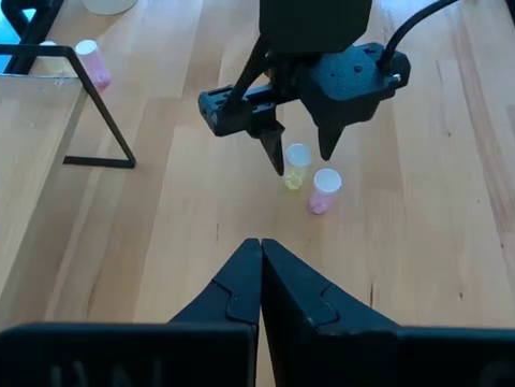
Increasing the gripper's distance from the white cap seen at x=326, y=178 requires a lateral move to the left.
direction to move the pink bottle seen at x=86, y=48 to reach the white cap seen at x=326, y=178, left or right: right
Toward the pink bottle, the white cap seen at x=326, y=178 must move in the image in this vertical direction: up.
